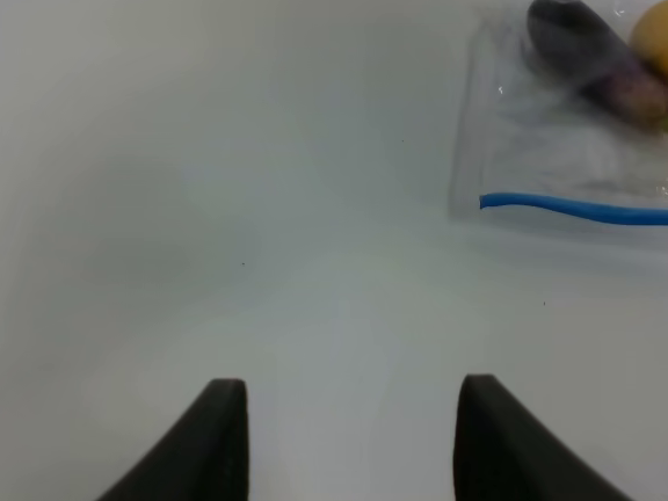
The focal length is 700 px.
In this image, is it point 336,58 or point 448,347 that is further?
point 336,58

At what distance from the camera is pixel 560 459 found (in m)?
0.109

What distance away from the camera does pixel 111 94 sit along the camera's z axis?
0.508 m

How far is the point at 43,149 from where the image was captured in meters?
0.479

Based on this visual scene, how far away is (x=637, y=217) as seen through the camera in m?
0.467

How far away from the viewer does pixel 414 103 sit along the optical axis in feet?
1.702

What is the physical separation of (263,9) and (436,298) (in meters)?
0.286

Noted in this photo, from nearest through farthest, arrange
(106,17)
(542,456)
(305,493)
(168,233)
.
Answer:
(542,456) < (305,493) < (168,233) < (106,17)

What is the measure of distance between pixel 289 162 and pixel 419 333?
15.2 cm

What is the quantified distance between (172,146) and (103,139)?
47 mm

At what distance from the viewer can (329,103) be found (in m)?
0.515

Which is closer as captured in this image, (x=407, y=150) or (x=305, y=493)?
(x=305, y=493)

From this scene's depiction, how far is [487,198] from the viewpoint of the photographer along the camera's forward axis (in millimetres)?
473

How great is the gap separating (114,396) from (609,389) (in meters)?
0.278

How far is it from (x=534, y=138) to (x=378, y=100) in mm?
115

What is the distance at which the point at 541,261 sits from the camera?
0.451m

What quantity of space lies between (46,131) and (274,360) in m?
0.233

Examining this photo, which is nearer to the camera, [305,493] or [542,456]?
[542,456]

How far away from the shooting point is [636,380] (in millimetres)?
407

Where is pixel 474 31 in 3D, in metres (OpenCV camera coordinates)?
(0.112, -0.173, 0.562)

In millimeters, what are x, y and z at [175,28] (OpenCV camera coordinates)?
(-122, -171, 549)

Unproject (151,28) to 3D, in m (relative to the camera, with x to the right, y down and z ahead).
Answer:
(-0.140, -0.171, 0.547)

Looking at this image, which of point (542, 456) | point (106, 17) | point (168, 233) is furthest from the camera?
point (106, 17)
